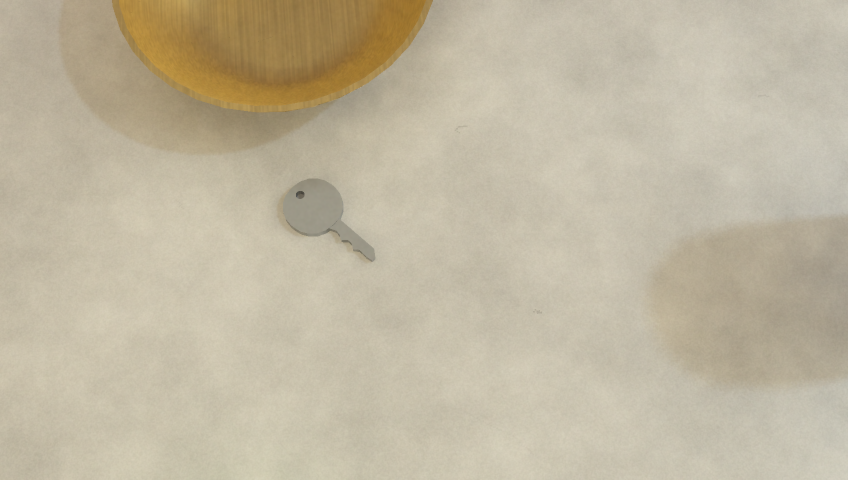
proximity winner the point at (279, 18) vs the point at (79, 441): point at (79, 441)
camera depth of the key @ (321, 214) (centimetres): 46
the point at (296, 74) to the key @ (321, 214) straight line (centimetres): 7
